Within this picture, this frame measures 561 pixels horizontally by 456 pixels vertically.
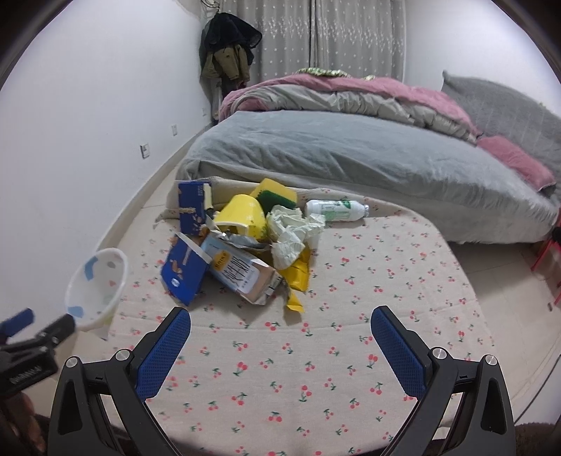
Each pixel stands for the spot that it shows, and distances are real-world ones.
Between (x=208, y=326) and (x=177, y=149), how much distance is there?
5.474 feet

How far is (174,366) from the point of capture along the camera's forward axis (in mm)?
202

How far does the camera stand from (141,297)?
26.5cm

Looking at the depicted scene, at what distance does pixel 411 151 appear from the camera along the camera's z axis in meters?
0.46

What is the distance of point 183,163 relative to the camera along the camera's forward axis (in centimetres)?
35.0

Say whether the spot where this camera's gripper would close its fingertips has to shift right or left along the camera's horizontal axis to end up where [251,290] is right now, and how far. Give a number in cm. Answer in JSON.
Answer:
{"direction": "left", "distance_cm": 3.7}

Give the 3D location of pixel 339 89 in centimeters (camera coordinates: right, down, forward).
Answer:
(29.4, -79.9, 85.9)

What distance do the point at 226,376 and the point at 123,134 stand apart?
1191mm

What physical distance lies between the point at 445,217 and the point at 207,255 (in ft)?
1.82

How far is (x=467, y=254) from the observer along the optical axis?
0.60 m

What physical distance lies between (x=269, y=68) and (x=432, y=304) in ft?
9.46

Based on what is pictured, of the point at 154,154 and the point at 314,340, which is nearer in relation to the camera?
the point at 314,340

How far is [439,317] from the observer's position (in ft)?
0.76

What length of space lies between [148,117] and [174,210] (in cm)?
113.4

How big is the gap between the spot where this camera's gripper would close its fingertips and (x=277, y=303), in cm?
14.4

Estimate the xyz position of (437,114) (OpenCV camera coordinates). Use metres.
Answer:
(0.903, -0.770, 0.832)

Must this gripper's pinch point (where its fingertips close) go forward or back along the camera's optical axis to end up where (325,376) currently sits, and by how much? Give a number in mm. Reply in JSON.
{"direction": "forward", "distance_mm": 70}

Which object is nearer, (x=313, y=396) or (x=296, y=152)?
(x=313, y=396)

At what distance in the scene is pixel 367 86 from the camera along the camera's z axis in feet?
2.74

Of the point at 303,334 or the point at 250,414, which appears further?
the point at 303,334

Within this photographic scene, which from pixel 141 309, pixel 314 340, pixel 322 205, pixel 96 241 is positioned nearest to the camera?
pixel 314 340

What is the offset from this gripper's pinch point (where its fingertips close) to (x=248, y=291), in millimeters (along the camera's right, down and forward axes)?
(-41, 15, 116)

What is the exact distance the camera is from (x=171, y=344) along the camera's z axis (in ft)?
0.27

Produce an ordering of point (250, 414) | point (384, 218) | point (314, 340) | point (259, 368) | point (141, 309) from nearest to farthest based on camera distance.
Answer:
point (250, 414) → point (259, 368) → point (314, 340) → point (141, 309) → point (384, 218)

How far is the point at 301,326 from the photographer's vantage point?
0.24 metres

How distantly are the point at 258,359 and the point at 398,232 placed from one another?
12.55 inches

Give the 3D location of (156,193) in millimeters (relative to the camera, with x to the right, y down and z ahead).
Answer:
(-768, -324, 1129)
